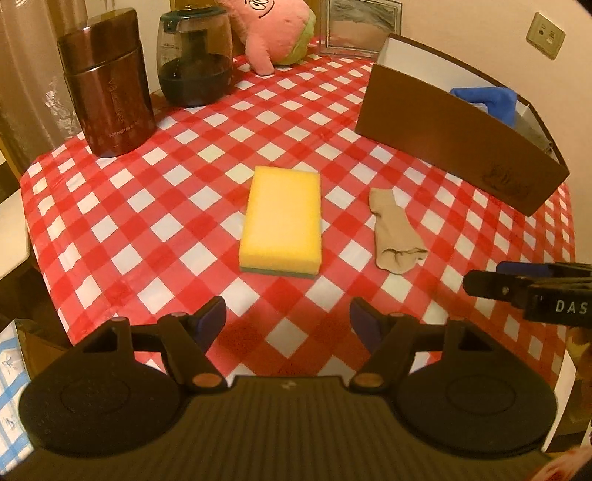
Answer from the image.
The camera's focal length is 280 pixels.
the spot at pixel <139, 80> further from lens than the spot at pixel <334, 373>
Yes.

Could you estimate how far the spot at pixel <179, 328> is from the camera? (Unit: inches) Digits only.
3.4

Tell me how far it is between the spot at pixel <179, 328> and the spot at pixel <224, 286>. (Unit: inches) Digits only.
6.2

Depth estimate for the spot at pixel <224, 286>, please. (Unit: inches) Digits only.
9.4

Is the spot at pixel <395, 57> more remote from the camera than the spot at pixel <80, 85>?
Yes.

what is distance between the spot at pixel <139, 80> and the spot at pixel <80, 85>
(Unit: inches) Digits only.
3.2

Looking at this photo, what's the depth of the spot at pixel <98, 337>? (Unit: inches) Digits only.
2.8

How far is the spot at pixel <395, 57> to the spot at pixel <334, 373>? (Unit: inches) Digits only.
21.9

